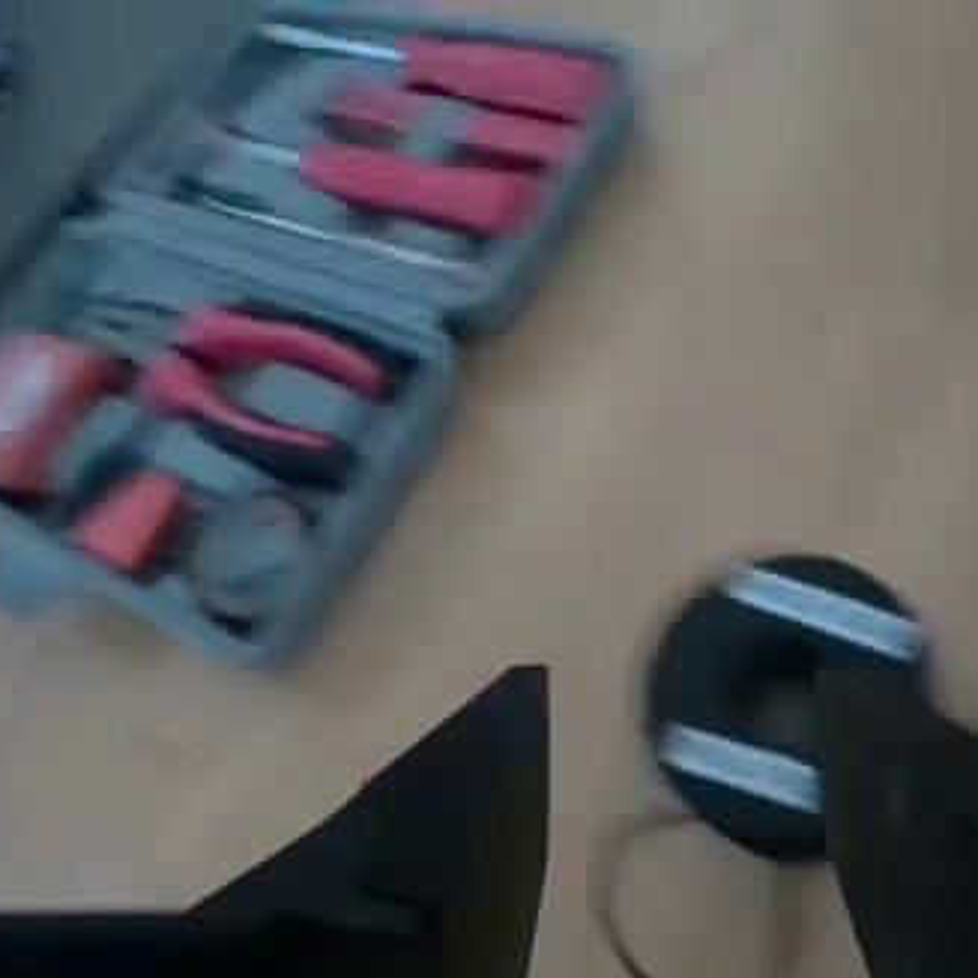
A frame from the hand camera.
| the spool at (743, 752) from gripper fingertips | 11.2 cm |
